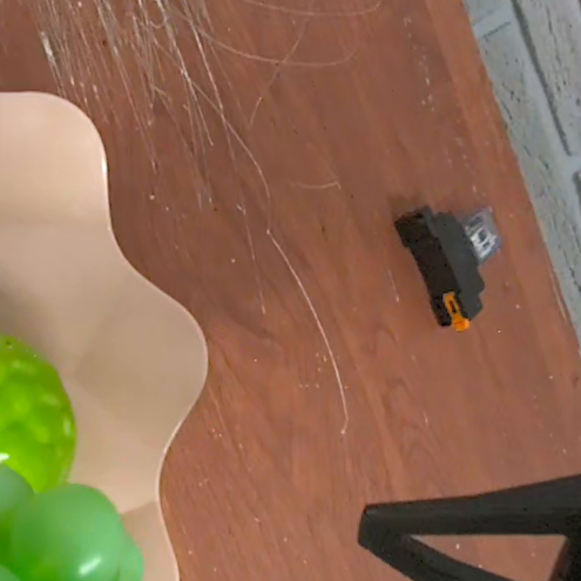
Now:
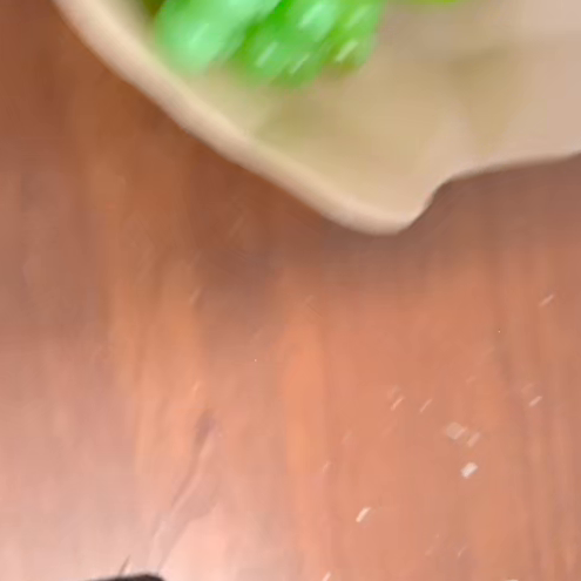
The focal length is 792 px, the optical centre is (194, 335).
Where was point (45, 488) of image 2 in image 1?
out of view
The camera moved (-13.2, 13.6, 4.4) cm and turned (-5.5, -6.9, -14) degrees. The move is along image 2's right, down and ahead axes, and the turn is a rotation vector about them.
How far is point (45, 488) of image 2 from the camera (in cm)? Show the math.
Match in image 1: out of view, so can't triangulate
Depth by eye ~ 25.1 cm
